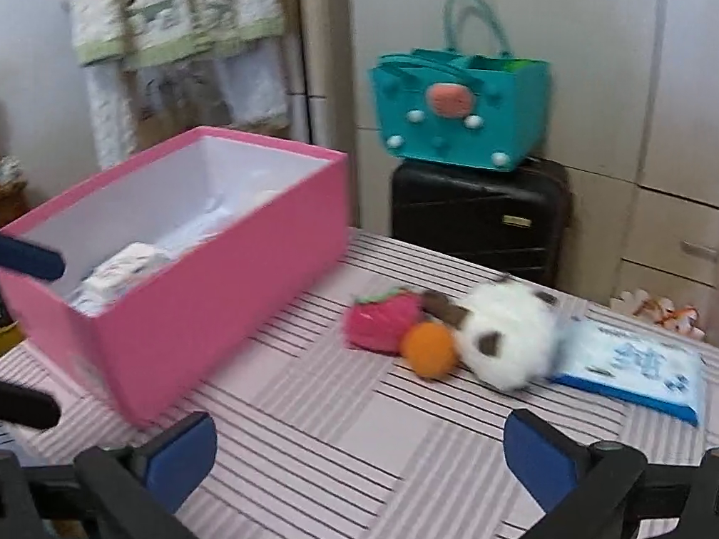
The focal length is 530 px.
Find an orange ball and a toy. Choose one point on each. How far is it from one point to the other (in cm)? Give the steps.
Orange ball: pixel (429, 348), depth ≈ 39.2 cm
Toy: pixel (505, 323), depth ≈ 36.3 cm
Difference across the image ≈ 5.4 cm
Depth difference = 39.2 − 36.3 = 2.9 cm
Distance = √(difference across the image² + depth difference²) = √(5.4² + 2.9²) = 6.1 cm
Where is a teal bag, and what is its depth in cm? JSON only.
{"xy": [445, 108], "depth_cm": 94.4}
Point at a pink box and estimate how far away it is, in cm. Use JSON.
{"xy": [195, 294], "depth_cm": 37.6}
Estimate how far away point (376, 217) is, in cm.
145.4
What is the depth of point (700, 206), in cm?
96.4
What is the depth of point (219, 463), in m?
0.349
